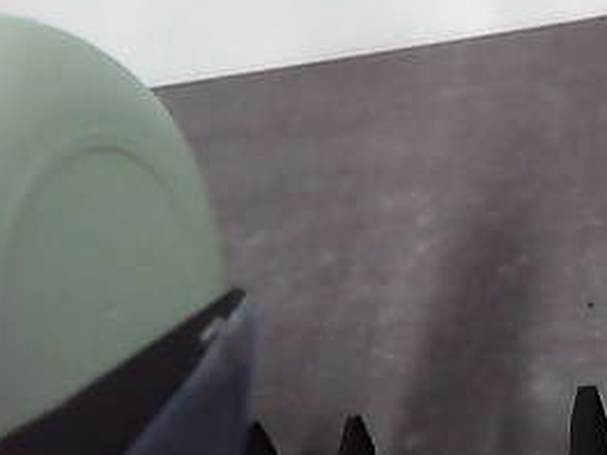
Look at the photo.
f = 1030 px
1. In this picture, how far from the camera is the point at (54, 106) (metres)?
Approximately 0.338m.
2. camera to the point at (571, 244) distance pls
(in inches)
I'd say 24.2in.
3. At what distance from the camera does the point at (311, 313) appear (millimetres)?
660mm or so.
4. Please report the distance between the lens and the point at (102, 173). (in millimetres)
Its depth is about 355mm.
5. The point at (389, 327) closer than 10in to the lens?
no
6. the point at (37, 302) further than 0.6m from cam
no
